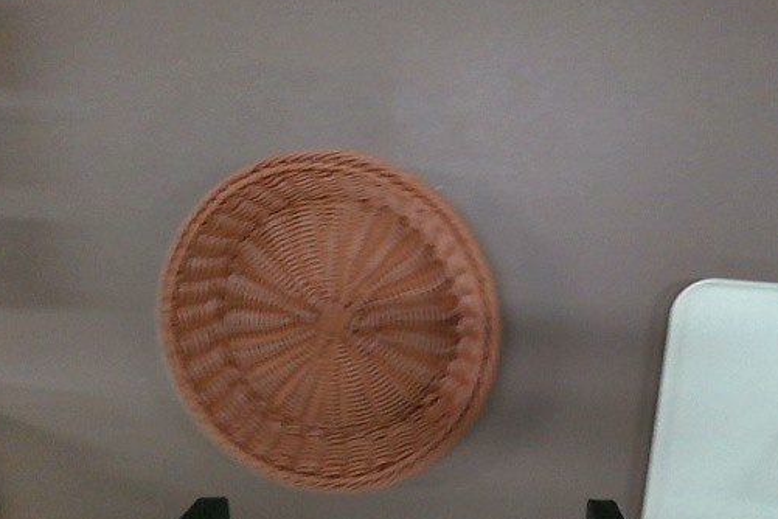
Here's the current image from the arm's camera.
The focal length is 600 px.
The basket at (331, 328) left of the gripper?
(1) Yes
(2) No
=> (1)
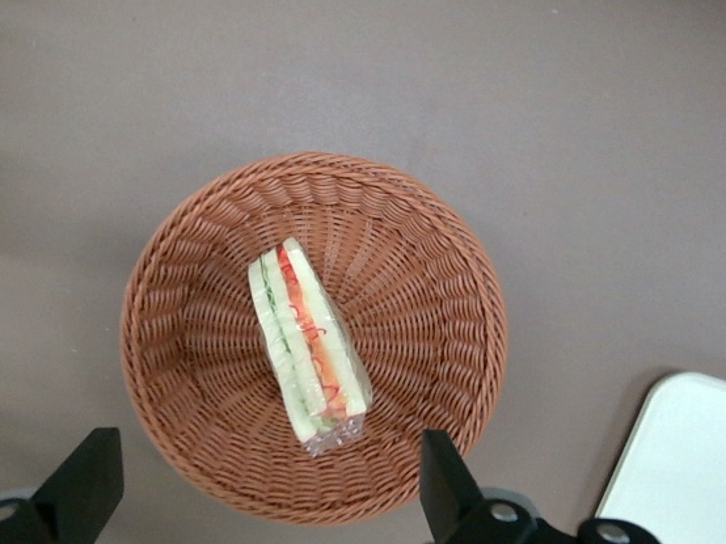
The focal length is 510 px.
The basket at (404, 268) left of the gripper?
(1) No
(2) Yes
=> (1)
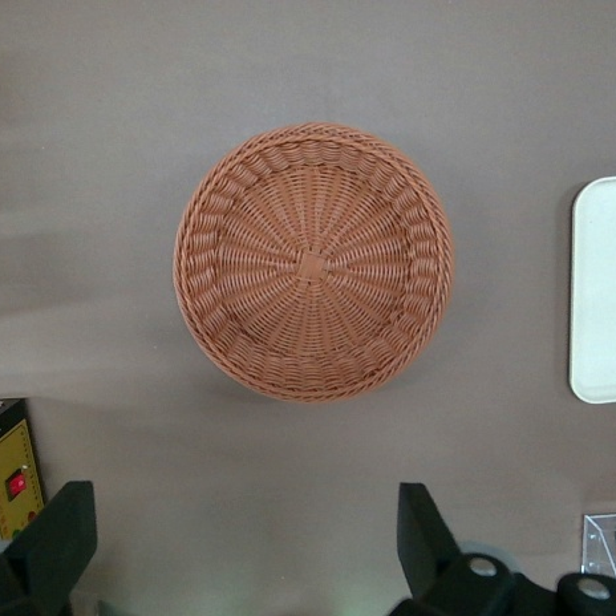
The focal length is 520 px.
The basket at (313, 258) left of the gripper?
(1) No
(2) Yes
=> (1)
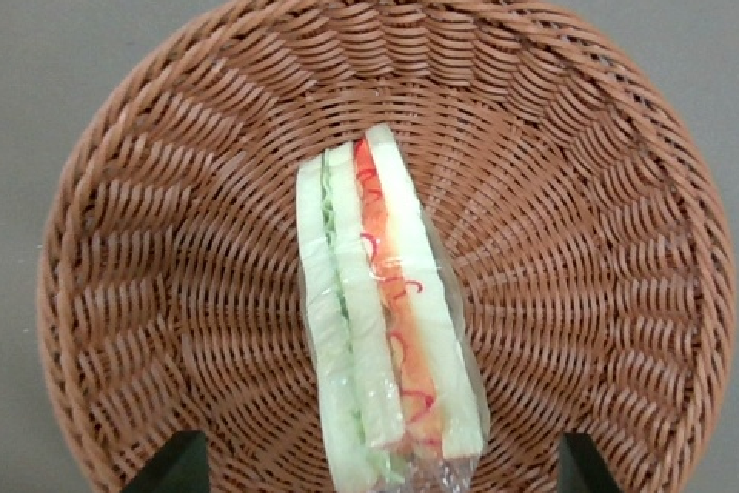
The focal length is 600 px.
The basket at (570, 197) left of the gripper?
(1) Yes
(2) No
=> (2)
